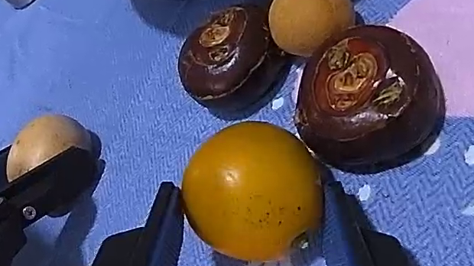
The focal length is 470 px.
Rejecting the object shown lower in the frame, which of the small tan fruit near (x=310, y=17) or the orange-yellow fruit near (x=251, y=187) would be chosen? the small tan fruit
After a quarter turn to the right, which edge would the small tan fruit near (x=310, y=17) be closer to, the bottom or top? bottom
